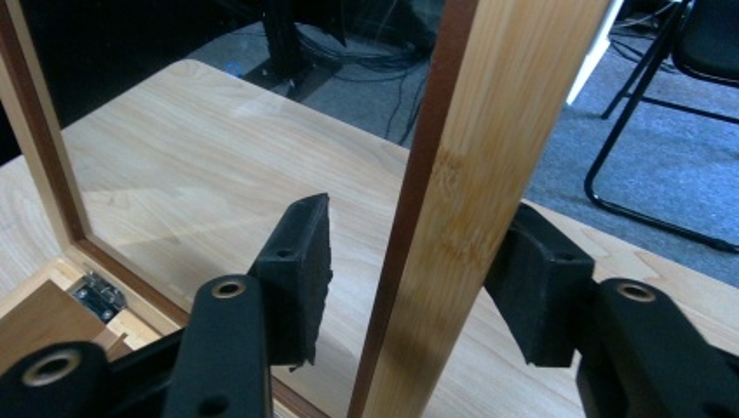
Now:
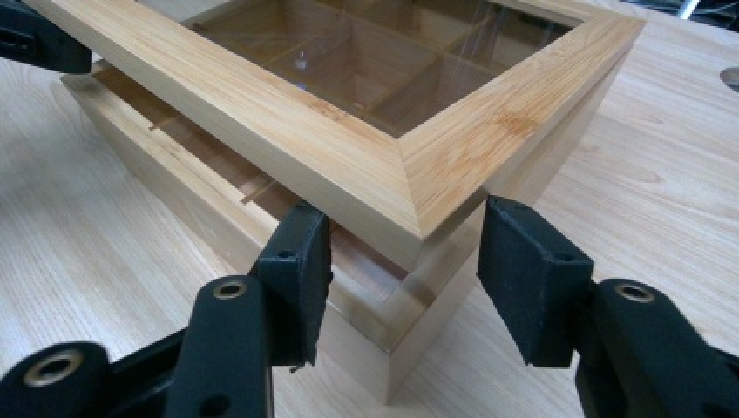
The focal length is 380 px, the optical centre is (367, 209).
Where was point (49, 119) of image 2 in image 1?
out of view
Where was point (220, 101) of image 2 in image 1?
out of view
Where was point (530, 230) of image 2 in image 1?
on the gripper
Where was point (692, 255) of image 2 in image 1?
out of view
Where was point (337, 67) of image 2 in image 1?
out of view
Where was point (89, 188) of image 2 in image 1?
out of view
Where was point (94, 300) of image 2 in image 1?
out of view
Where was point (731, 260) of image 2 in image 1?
out of view
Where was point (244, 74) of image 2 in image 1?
out of view
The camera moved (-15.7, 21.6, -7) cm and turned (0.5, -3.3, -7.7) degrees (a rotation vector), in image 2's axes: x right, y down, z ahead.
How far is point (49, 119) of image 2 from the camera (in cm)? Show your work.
Match in image 1: out of view, so can't triangulate
Estimated depth: about 29.8 cm
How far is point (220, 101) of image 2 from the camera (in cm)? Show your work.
Match in image 1: out of view, so can't triangulate
Estimated depth: about 10.8 cm
